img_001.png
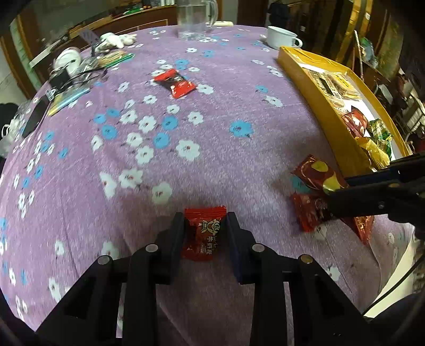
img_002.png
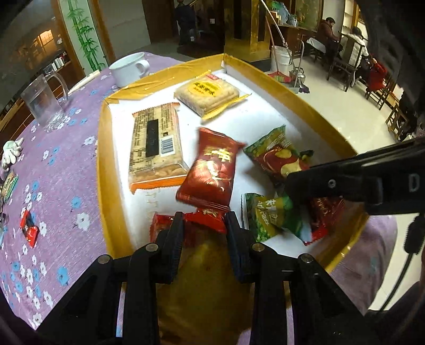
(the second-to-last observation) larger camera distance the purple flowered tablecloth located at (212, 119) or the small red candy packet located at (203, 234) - The purple flowered tablecloth.
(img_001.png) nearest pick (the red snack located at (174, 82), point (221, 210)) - Point (221, 210).
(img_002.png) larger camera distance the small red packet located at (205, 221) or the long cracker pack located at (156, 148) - The long cracker pack.
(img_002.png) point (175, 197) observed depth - 16 cm.
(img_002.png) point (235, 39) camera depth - 149 cm.
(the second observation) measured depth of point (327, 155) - 15 cm.
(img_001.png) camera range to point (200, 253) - 11 cm.
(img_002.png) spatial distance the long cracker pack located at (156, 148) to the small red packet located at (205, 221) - 10 cm.
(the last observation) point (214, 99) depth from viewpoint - 20 cm.
